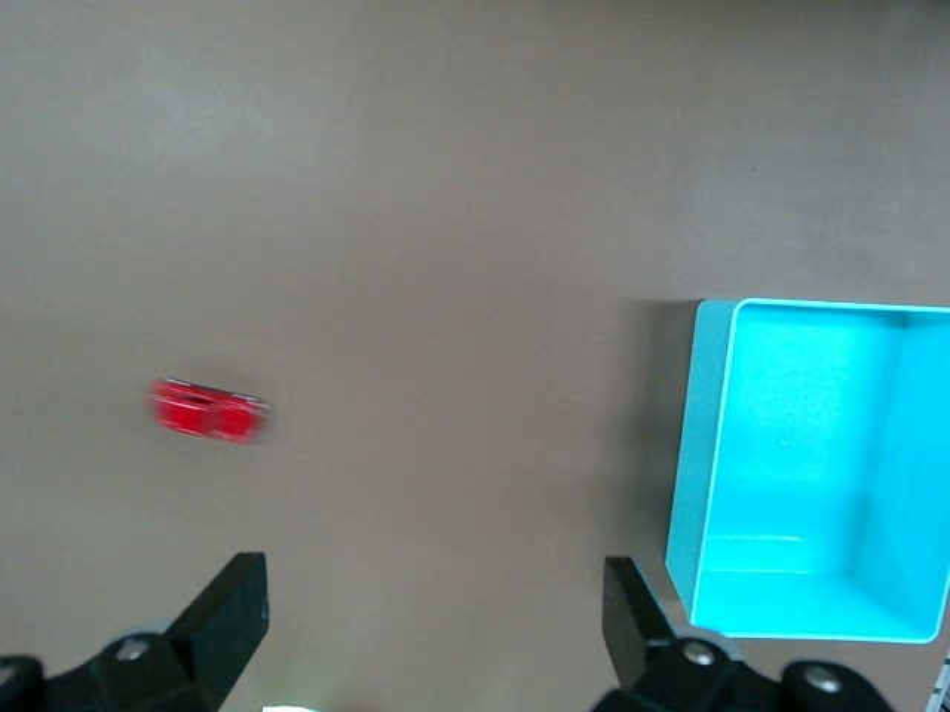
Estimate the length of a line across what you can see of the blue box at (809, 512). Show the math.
True size ≈ 32.5 cm
Edge pixels: (805, 637), (816, 303)
Size in pixels = √((816 − 805)² + (637 − 303)²) = 334 px
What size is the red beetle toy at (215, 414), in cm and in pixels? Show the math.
True size ≈ 11.6 cm
Edge pixels: (152, 400), (263, 425)
Size in pixels = √((263 − 152)² + (425 − 400)²) = 114 px
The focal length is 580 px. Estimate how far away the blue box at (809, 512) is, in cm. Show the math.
Depth = focal length × true size / size in pixels = 580 × 32.5 / 334 = 56.4 cm
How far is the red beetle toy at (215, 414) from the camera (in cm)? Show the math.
Depth = focal length × true size / size in pixels = 580 × 11.6 / 114 = 59.0 cm
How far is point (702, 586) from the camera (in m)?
0.61
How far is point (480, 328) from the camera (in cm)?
57.5
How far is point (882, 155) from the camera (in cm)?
55.1
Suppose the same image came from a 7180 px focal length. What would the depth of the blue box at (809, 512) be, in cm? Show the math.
Depth = focal length × true size / size in pixels = 7180 × 32.5 / 334 = 698.7 cm
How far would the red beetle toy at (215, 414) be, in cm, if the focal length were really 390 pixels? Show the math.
Depth = focal length × true size / size in pixels = 390 × 11.6 / 114 = 39.7 cm
